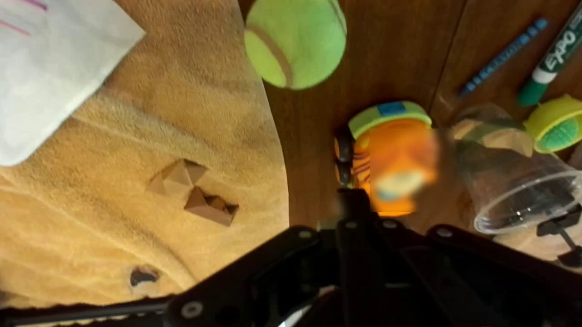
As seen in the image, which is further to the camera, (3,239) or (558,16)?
(3,239)

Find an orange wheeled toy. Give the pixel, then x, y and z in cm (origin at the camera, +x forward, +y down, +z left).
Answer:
[391,154], at (28.4, -1.0, -8.4)

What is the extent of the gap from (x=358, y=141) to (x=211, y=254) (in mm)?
275

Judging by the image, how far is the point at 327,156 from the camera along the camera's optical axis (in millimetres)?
347

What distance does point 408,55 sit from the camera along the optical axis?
0.873 feet

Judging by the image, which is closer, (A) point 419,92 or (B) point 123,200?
(A) point 419,92

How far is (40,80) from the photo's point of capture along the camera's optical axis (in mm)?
195

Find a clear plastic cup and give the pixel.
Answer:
[491,228]

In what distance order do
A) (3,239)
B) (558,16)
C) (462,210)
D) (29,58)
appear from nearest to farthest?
(29,58), (558,16), (3,239), (462,210)

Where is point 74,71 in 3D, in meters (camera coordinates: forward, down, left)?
(0.199, -0.056, 0.130)

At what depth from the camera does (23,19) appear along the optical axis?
175 millimetres

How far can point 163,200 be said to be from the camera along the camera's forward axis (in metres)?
0.344

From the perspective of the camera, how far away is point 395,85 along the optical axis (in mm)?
288

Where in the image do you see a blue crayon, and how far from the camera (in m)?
[504,56], 0.279 m

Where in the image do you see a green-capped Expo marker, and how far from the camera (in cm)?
(559, 56), 27.5 cm

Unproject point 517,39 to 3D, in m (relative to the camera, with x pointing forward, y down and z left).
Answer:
(0.270, -0.102, -0.181)

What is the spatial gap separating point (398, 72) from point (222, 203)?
0.215 meters

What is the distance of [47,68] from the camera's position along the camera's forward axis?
0.193 metres

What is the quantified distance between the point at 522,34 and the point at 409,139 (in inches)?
4.71

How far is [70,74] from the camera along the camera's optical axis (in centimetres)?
19.9

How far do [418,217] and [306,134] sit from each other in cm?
26.8
